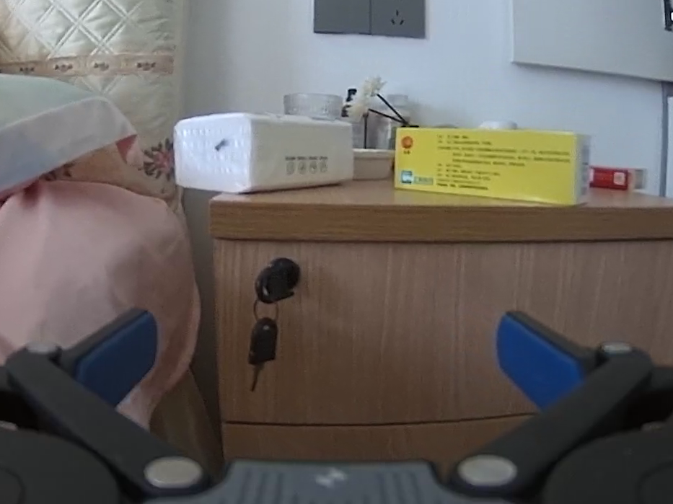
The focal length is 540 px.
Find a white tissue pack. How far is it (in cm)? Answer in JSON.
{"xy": [236, 151], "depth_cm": 38.8}
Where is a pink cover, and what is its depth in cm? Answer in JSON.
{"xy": [52, 262], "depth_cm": 30.6}
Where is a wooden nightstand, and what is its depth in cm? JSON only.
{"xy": [384, 366], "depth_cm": 37.2}
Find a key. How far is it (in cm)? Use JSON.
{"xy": [265, 334], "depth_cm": 33.7}
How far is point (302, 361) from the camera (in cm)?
36.9
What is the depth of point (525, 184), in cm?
37.9
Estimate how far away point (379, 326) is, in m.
0.369
